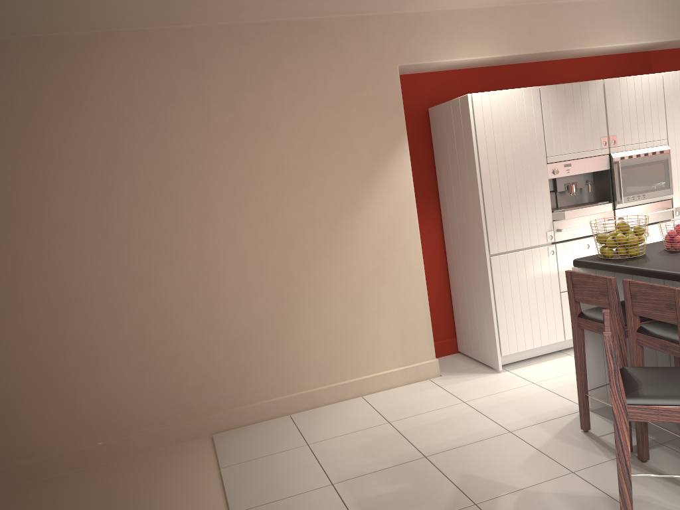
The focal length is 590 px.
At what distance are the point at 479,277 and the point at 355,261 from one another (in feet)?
3.48

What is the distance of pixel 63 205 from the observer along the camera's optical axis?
4.08 m

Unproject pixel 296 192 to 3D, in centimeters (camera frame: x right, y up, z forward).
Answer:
(-34, 46, 455)

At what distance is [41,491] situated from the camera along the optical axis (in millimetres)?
3962

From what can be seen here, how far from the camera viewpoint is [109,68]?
13.4 ft

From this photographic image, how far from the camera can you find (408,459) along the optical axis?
3.64m

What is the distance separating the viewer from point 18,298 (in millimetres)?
4040

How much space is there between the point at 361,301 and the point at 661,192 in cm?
282

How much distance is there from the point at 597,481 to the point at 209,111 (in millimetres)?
3442

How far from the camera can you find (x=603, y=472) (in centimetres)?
318

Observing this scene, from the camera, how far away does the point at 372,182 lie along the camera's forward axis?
4726 millimetres

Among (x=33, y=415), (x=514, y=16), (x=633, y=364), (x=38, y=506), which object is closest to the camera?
(x=633, y=364)

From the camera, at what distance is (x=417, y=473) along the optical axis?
3.45 meters

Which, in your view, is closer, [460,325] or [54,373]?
[54,373]

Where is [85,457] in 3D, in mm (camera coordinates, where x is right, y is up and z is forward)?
(-1820, -1479, 4220)

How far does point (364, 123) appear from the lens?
15.3 feet

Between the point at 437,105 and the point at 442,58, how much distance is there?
1.36ft

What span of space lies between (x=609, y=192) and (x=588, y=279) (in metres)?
2.03

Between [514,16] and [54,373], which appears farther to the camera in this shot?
[514,16]

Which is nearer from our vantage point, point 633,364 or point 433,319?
point 633,364

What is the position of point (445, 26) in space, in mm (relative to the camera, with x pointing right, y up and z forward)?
(859, 1833, 4806)

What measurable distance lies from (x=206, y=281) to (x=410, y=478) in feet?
6.67

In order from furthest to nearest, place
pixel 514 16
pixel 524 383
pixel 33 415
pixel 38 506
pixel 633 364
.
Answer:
pixel 514 16 → pixel 524 383 → pixel 33 415 → pixel 38 506 → pixel 633 364
